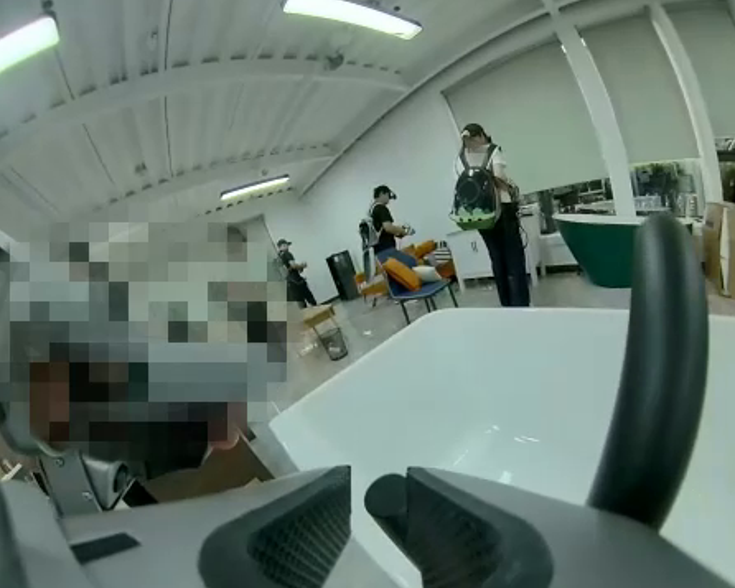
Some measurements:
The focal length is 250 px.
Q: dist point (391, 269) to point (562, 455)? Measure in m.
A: 1.78 metres
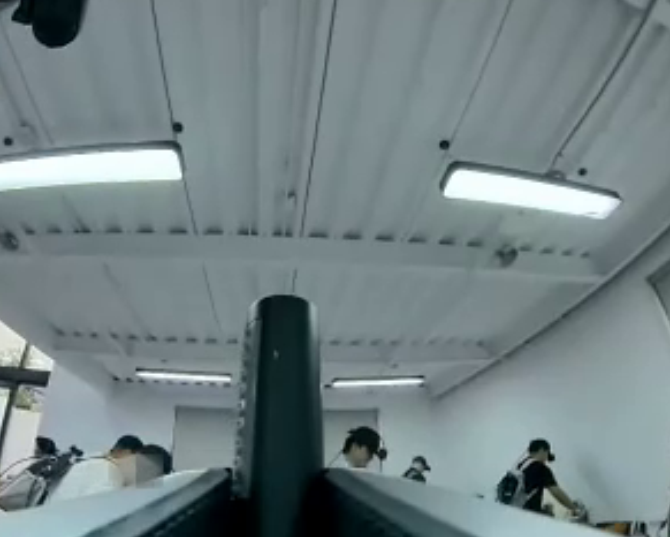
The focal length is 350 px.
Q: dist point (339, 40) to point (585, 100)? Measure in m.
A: 1.38 metres
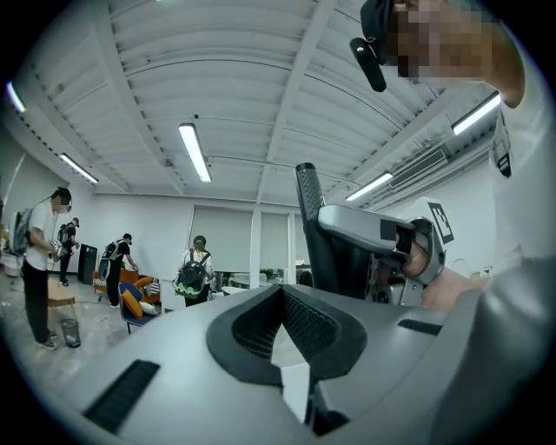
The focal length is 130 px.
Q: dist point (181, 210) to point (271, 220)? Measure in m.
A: 2.43 metres
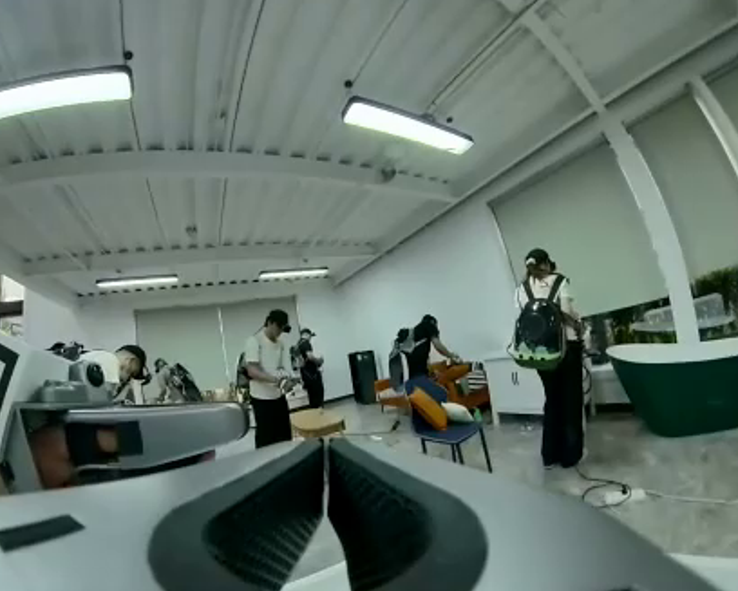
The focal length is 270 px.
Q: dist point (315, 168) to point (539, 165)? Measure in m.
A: 2.43 metres
